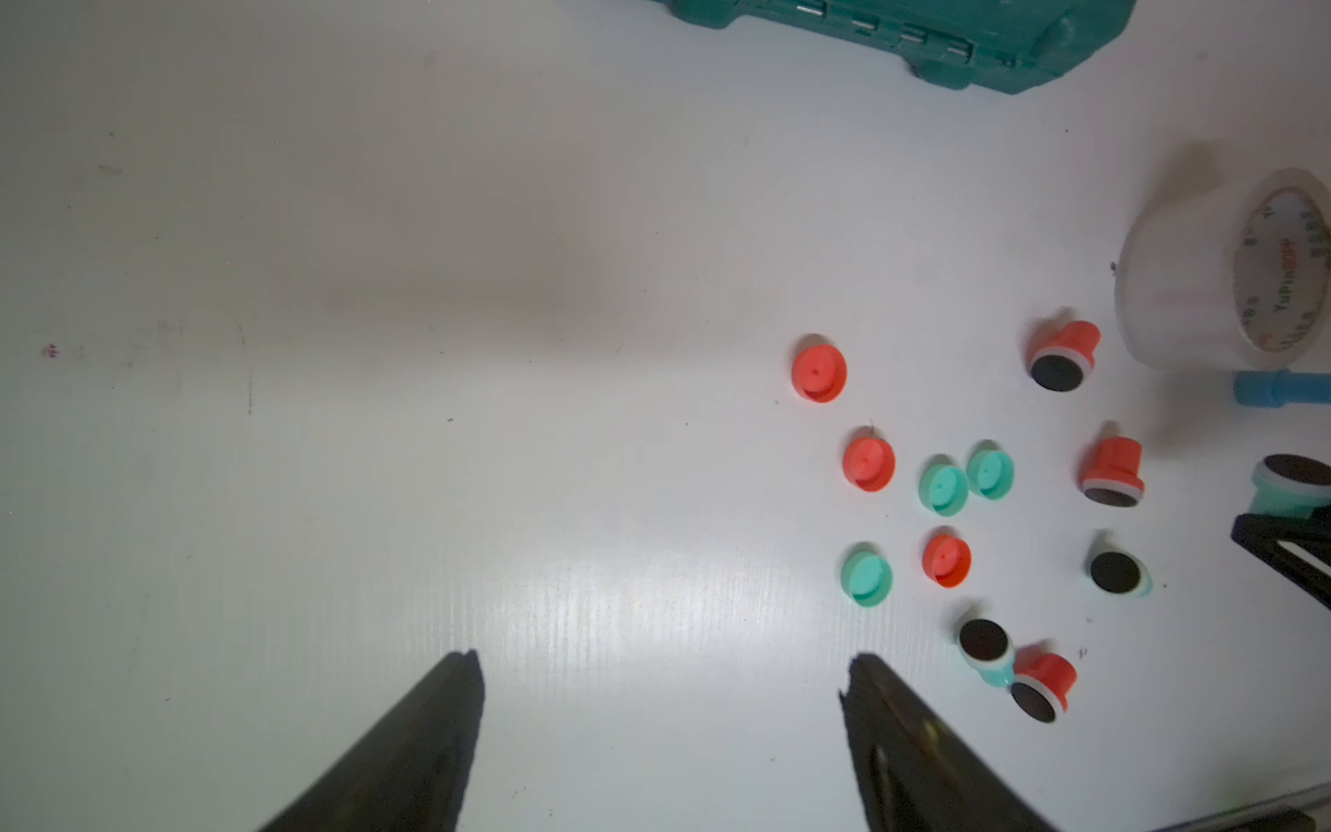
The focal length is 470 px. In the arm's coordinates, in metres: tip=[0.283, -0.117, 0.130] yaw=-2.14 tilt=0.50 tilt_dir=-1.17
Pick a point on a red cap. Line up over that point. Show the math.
Red cap: pixel (820, 365)
Where the gripper would land: (586, 517)
Gap right in the picture ≈ 0.115 m
Gap up in the picture ≈ 0.064 m
Picture right, in the arm's axes = (cos(yaw), sin(yaw)) = (cos(-2.14), sin(-2.14)) = (-0.539, -0.842)
Picture up, in the arm's axes = (-sin(yaw), cos(yaw)) = (0.842, -0.539)
Move = gap right * picture right + gap up * picture up = 0.115 * (-0.539, -0.842) + 0.064 * (0.842, -0.539) = (-0.008, -0.131) m
New position = tip + move = (0.283, -0.117) + (-0.008, -0.131) = (0.275, -0.248) m
Distance to move = sqrt((-0.008)^2 + (-0.131)^2) = 0.131 m
Lined up before moving (within 0.02 m)? 0.131 >= 0.02, so no
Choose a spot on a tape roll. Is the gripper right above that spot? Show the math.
Tape roll: pixel (1208, 270)
Where the gripper would land: (586, 517)
Gap right in the picture ≈ 0.315 m
Gap up in the picture ≈ 0.110 m
Picture right, in the arm's axes = (cos(yaw), sin(yaw)) = (cos(-2.14), sin(-2.14)) = (-0.539, -0.842)
Picture up, in the arm's axes = (-sin(yaw), cos(yaw)) = (0.842, -0.539)
Move = gap right * picture right + gap up * picture up = 0.315 * (-0.539, -0.842) + 0.110 * (0.842, -0.539) = (-0.077, -0.325) m
New position = tip + move = (0.283, -0.117) + (-0.077, -0.325) = (0.206, -0.442) m
Distance to move = sqrt((-0.077)^2 + (-0.325)^2) = 0.334 m
Lined up (within 0.02 m)? 0.334 >= 0.02, so no
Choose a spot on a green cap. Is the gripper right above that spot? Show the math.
Green cap: pixel (991, 472)
Where the gripper would land: (586, 517)
Gap right in the picture ≈ 0.228 m
Gap up in the picture ≈ 0.008 m
Picture right, in the arm's axes = (cos(yaw), sin(yaw)) = (cos(-2.14), sin(-2.14)) = (-0.539, -0.842)
Picture up, in the arm's axes = (-sin(yaw), cos(yaw)) = (0.842, -0.539)
Move = gap right * picture right + gap up * picture up = 0.228 * (-0.539, -0.842) + 0.008 * (0.842, -0.539) = (-0.116, -0.196) m
New position = tip + move = (0.283, -0.117) + (-0.116, -0.196) = (0.167, -0.313) m
Distance to move = sqrt((-0.116)^2 + (-0.196)^2) = 0.228 m
Lined up (within 0.02 m)? 0.228 >= 0.02, so no
